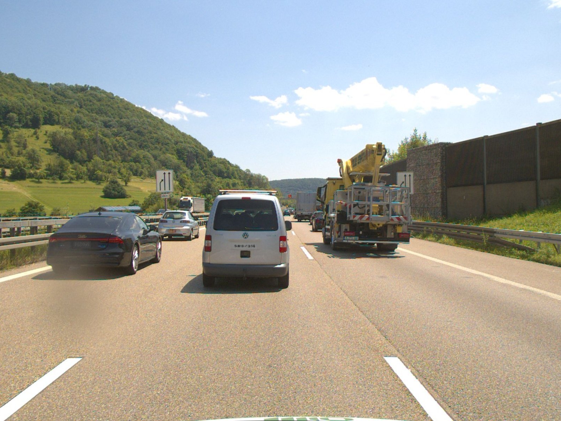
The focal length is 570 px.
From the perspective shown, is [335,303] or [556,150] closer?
[335,303]

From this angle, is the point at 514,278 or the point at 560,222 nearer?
the point at 514,278

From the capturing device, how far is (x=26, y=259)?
1646 centimetres

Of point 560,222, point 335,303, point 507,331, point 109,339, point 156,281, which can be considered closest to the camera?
point 109,339

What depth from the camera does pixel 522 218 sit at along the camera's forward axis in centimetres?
2725

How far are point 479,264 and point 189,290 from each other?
31.6 feet

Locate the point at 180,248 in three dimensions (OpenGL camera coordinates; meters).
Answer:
(-3.93, -1.43, -22.18)

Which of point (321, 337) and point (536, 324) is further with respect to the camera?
point (536, 324)

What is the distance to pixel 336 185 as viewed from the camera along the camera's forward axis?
84.7ft

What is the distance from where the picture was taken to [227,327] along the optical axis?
748 centimetres

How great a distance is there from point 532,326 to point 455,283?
4444mm

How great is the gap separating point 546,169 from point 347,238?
15377mm

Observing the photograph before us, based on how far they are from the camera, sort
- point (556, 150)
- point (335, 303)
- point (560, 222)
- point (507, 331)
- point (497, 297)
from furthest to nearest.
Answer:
point (556, 150) → point (560, 222) → point (497, 297) → point (335, 303) → point (507, 331)

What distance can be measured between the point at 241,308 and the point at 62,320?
8.54ft

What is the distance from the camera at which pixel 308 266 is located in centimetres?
1548

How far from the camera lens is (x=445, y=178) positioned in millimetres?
39943

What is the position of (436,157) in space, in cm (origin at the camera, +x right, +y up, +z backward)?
(1111, 362, -4038)

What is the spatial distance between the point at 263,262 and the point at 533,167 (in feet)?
80.0

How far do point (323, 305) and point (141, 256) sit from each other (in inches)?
322

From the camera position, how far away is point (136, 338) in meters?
6.83

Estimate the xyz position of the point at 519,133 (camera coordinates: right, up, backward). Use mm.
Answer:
(13255, 4052, -31393)

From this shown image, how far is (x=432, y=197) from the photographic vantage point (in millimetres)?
40963

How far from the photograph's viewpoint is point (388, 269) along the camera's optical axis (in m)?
15.0
